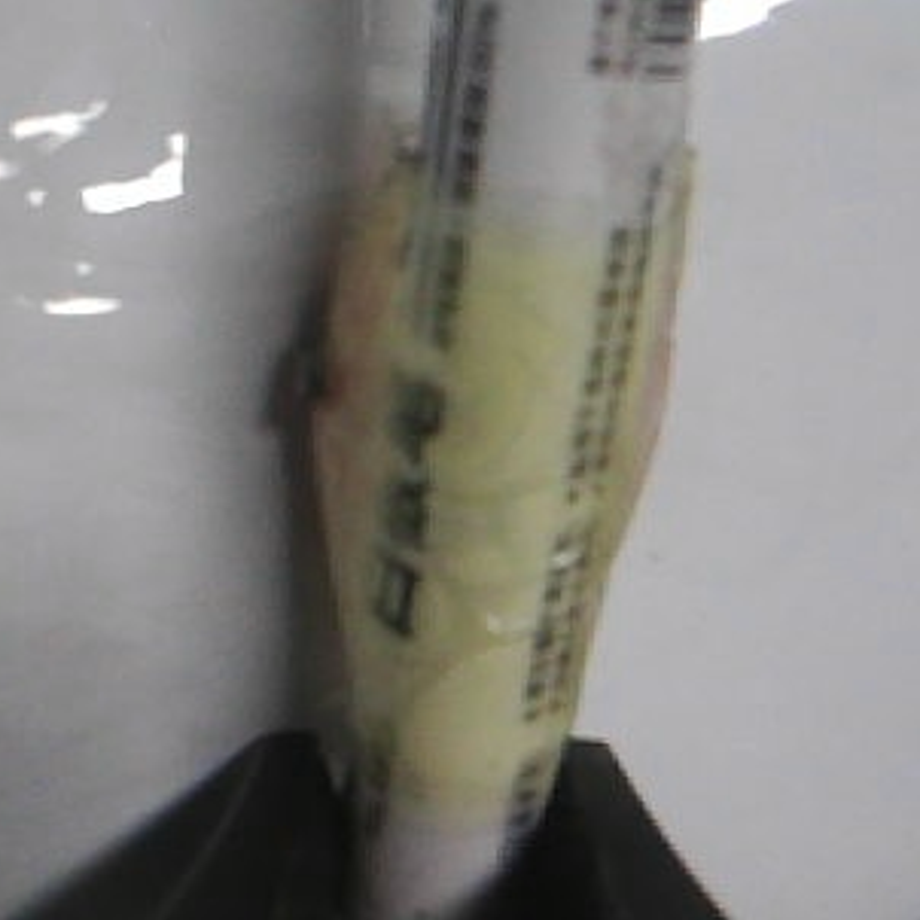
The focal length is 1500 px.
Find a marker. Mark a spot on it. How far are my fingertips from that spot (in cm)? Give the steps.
Where the fingertips would meet: pixel (435, 850), depth ~ 11.6 cm
Marker: pixel (495, 360), depth ~ 8.7 cm
Forward = object depth - fingertip depth = 8.7 - 11.6 = -2.9 cm
Right of the fingertips ~ 0.4 cm
Down from the fingertips ~ -3.7 cm
Distance = sqrt(forward**2 + right**2 + down**2) = sqrt((-2.9)**2 + 0.4**2 + (-3.7)**2) = 4.7 cm
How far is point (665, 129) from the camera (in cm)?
8.5
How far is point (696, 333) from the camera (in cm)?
13.3
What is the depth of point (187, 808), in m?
0.119
